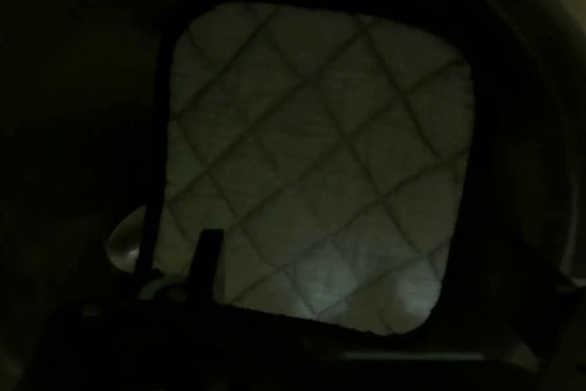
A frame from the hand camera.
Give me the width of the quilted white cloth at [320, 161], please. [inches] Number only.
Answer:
5.4
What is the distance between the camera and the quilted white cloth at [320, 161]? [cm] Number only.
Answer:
22.2
